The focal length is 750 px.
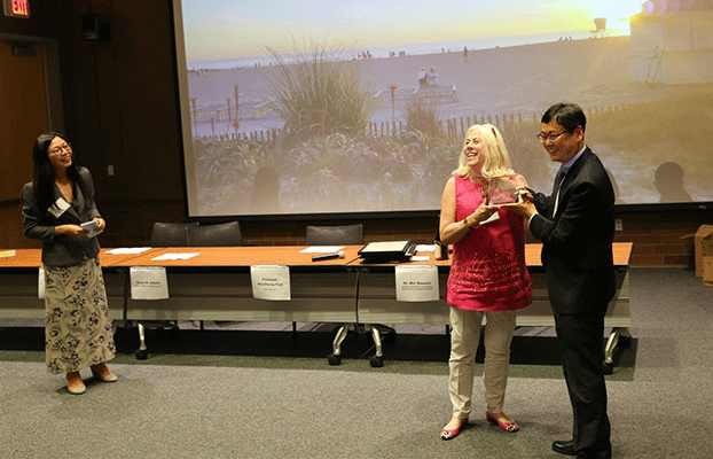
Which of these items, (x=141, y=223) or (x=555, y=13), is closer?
(x=555, y=13)

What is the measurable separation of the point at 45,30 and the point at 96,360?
5326mm

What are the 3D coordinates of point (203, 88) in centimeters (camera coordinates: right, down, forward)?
(-166, -152, 808)

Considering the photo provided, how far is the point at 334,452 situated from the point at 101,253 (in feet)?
10.0

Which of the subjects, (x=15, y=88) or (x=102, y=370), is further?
(x=15, y=88)

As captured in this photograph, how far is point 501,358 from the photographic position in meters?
3.27

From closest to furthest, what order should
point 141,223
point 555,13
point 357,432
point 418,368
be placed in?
point 357,432, point 418,368, point 555,13, point 141,223

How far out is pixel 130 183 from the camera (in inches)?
332

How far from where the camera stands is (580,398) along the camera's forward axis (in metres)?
2.83

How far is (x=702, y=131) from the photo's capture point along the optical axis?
22.5 ft

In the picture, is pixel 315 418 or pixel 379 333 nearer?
pixel 315 418

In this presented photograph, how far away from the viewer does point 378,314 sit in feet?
14.7

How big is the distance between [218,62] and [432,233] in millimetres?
2939

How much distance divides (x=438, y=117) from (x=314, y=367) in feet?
12.0

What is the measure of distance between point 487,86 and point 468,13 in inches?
29.5

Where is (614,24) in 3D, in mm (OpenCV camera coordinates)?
(2425, -1920, 7000)

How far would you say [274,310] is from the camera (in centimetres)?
467

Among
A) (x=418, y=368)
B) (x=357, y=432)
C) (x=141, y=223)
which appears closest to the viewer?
(x=357, y=432)

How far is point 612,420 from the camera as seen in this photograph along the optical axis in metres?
3.46

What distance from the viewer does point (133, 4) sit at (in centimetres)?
813

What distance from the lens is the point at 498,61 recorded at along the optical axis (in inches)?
288

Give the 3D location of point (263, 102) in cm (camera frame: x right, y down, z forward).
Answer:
(-99, -134, 791)

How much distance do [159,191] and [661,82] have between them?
5321 mm
